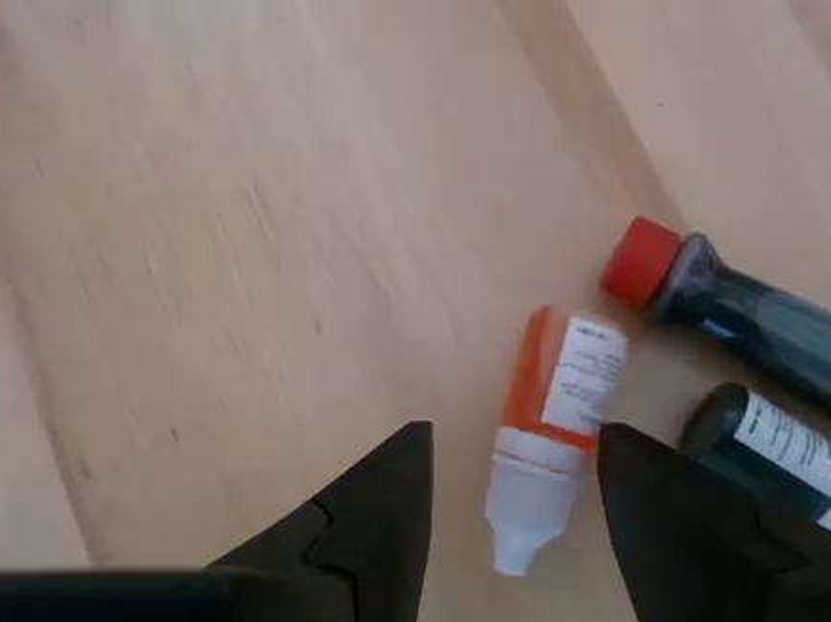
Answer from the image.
Is the small orange dropper bottle at column 550, row 428 lost if only the left half of the frame is kept?

yes

If this photo were printed as a transparency, would the small orange dropper bottle at column 550, row 428 appear on the right or left when viewed face-up?

right

With y measured upward from the image's bottom edge, is the y of the red cap at column 641, row 263 less than the y of the small orange dropper bottle at column 550, row 428?

no

